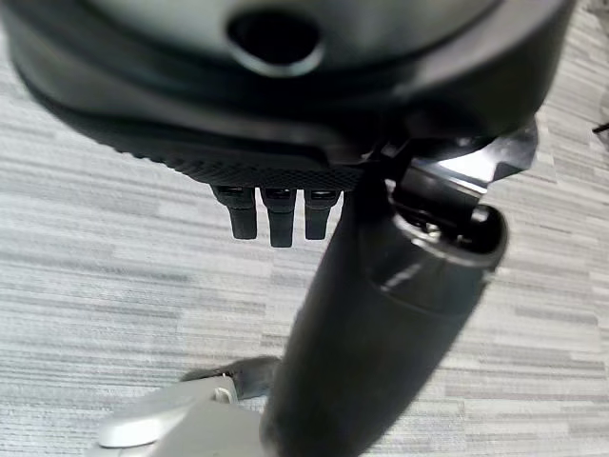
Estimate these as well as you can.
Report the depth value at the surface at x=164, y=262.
53.0cm
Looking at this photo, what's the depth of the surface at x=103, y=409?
46.8cm
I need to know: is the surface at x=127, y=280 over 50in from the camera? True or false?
False
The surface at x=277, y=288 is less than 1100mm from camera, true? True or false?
True
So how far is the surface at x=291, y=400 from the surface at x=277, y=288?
48.4cm
